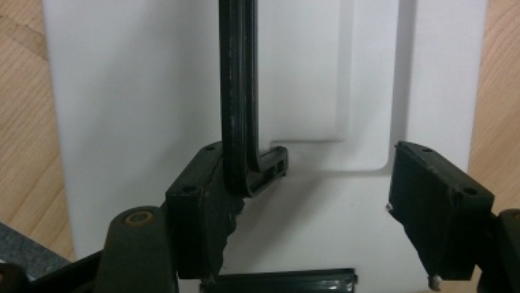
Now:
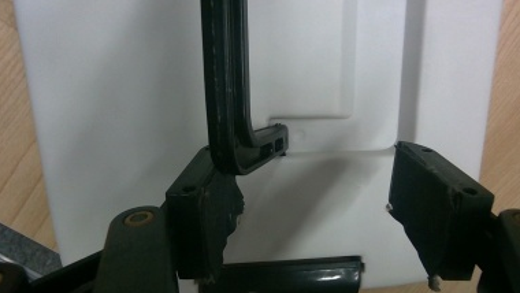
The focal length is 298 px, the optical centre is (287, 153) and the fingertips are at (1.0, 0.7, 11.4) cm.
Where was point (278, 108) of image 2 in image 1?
[279, 132]
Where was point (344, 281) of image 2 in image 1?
[338, 291]
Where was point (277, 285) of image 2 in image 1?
out of view
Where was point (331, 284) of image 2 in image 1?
out of view
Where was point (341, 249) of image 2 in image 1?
[335, 261]
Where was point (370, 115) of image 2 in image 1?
[363, 137]
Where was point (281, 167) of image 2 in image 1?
[282, 186]
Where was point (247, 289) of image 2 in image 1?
out of view
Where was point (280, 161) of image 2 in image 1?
[281, 180]
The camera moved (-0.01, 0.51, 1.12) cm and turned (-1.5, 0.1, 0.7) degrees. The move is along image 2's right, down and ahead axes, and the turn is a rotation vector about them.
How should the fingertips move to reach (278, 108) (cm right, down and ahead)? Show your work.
Same point in image 1: (279, 132)
Lens distortion: small
Without the rotation = (279, 132) rotated by (1.5, -0.1, -0.7) degrees = (278, 124)
Shift in y = 124 - 108 = 16 px
Pixels from centre = 124 - 153 = -29 px
Depth = (focal length × move down - pixels from centre × move ahead) / shift = (298 × 0.51 - (-29) × 1.12) / 16 = (151.98 - (-32.48)) / 16 = 184.46 / 16 = 11.5 cm
Right of the camera = (x - centre x) × depth / focal length = (278 - 287) × 11.5 / 298 = -0.3 cm
Down from the camera = (y - centre y) × depth / focal length = (108 - 153) × 11.5 / 298 = -1.7 cm
Offset = (right, down, depth) - fingertips = (-0.3, -1.7, 11.5) - (1.0, 0.7, 11.4) = (-1.3, -2.4, 0.1) cm
Between the fingers? no
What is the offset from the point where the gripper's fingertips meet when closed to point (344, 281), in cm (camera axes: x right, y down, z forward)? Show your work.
Same point in image 1: (338, 291)
Lens distortion: small
Without the rotation = (338, 291) rotated by (1.5, -0.1, -0.7) degrees = (338, 281)
Shift in x = 338 - 344 = -6 px, too small to triangulate
Estimated depth ≈ 12.9 cm
Right of the camera = (x - centre x) × depth / focal length = (344 - 287) × 12.9 / 298 = 2.5 cm
Down from the camera = (y - centre y) × depth / focal length = (281 - 153) × 12.9 / 298 = 5.5 cm
Offset = (right, down, depth) - fingertips = (2.5, 5.5, 12.9) - (1.0, 0.7, 11.4) = (1.5, 4.8, 1.5) cm
Between the fingers? no
